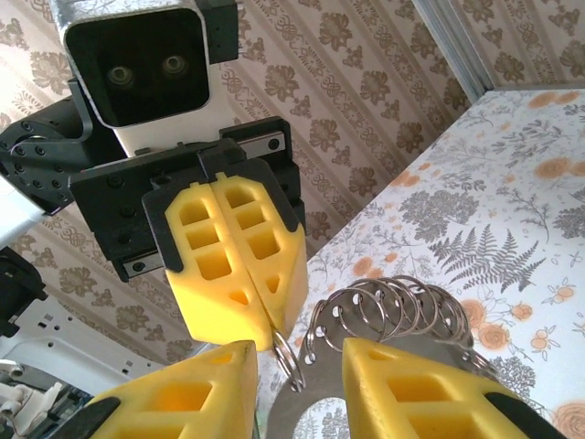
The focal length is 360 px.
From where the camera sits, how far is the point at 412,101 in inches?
29.97

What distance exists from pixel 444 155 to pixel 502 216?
8.83 inches

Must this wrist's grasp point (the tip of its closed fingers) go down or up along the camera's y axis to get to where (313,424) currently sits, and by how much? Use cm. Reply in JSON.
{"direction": "down", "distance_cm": 22.9}

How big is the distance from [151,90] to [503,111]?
686 mm

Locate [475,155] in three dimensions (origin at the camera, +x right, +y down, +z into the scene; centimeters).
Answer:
(31.0, -11.0, 60.9)

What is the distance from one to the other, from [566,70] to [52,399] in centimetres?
164.8

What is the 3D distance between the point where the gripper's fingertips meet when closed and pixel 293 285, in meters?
0.032

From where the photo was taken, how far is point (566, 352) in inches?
12.66

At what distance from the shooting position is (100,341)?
42.2cm

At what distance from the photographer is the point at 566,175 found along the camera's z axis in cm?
45.3

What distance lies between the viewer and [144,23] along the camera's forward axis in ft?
0.355

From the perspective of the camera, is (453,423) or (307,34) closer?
(453,423)

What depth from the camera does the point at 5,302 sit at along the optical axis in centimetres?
37.6

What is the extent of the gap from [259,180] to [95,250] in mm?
682

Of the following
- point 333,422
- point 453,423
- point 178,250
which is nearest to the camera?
point 453,423

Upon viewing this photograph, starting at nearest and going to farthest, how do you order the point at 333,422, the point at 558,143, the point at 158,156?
the point at 158,156, the point at 333,422, the point at 558,143

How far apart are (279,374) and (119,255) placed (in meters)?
0.462

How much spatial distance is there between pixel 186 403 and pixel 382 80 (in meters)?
0.762

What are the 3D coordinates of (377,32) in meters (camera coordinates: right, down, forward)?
(0.164, -0.368, 0.700)

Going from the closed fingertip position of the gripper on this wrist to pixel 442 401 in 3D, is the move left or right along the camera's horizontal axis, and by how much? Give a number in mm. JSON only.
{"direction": "right", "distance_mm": 24}

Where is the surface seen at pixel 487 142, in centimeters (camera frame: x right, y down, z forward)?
(33.1, -13.2, 60.9)

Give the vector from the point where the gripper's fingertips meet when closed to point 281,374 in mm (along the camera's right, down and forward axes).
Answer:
(-23, 209, 467)

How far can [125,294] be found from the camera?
0.746 metres

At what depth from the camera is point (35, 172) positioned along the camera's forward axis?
0.223 meters

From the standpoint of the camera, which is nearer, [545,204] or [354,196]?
[545,204]

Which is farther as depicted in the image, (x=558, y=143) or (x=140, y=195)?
(x=558, y=143)

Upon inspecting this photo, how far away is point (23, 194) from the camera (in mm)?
238
